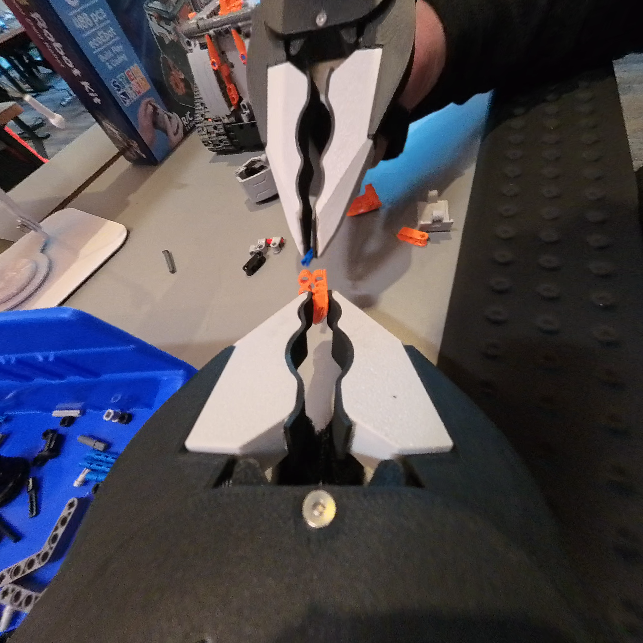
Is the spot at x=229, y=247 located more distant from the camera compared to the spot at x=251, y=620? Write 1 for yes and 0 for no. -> 1
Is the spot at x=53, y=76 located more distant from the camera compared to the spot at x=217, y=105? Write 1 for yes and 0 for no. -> 1
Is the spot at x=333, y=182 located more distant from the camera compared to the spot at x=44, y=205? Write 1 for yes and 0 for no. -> 0
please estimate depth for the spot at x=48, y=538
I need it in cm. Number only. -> 15.8
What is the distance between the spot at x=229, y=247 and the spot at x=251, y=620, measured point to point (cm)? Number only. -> 26.1
